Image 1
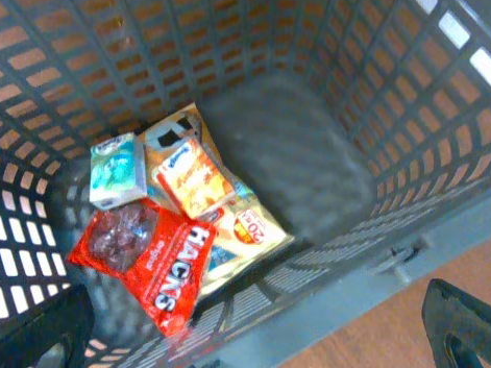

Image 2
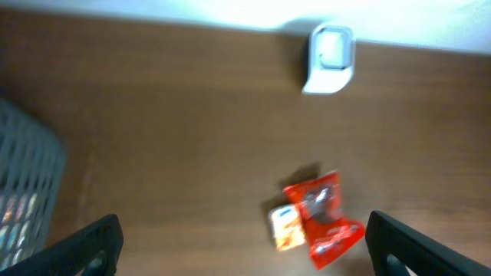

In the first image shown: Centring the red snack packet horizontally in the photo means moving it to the right.
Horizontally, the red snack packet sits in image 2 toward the right.
